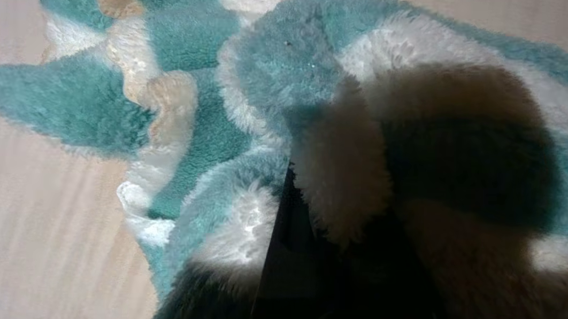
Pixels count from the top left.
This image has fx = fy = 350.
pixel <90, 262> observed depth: 0.174 metres.
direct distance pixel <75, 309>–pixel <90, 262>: 0.027 metres.
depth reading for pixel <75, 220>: 0.174 metres.
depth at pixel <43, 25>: 0.171 metres.
